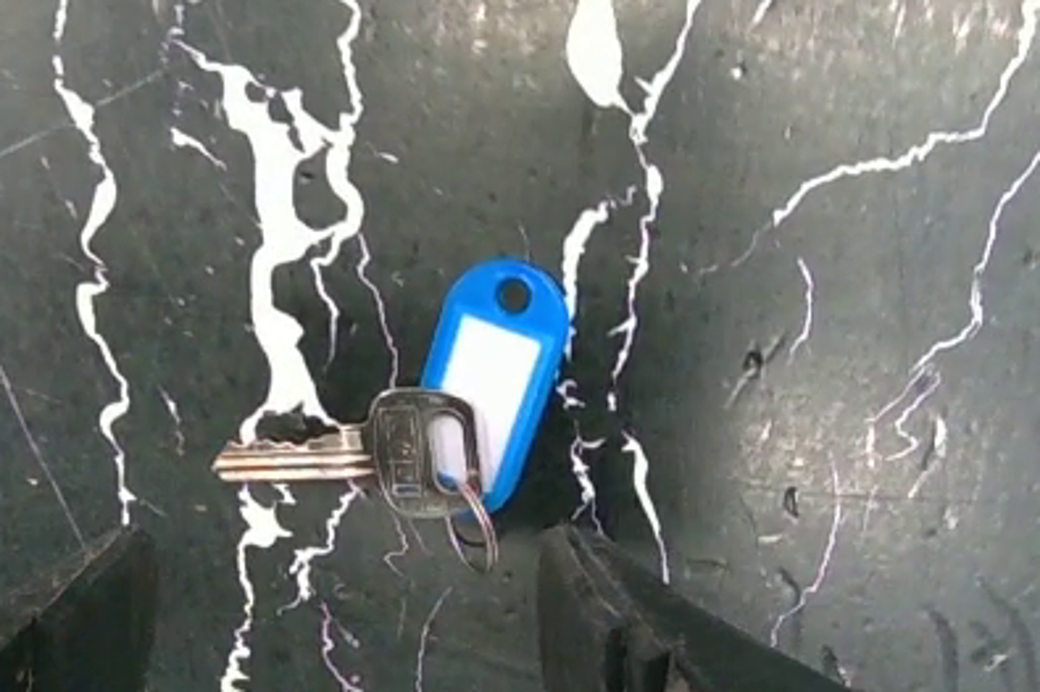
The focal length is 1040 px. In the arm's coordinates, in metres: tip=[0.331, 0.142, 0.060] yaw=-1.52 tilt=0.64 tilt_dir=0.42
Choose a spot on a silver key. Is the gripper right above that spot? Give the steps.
Silver key: at (335, 453)
Spot straight below the gripper: (413, 455)
Gap right in the picture ≈ -0.015 m
Gap up in the picture ≈ -0.001 m
Picture right, in the arm's axes = (cos(yaw), sin(yaw)) = (cos(-1.52), sin(-1.52)) = (0.051, -0.999)
Picture up, in the arm's axes = (-sin(yaw), cos(yaw)) = (0.999, 0.051)
Move = gap right × picture right + gap up × picture up = -0.015 × (0.051, -0.999) + (-0.001) × (0.999, 0.051) = (-0.002, 0.015) m
Target = tip + move = (0.331, 0.142) + (-0.002, 0.015) = (0.329, 0.157) m
Distance to move = √((-0.002)² + 0.015²) = 0.015 m
Lined up (within 0.02 m)? 0.015 < 0.02, so yes
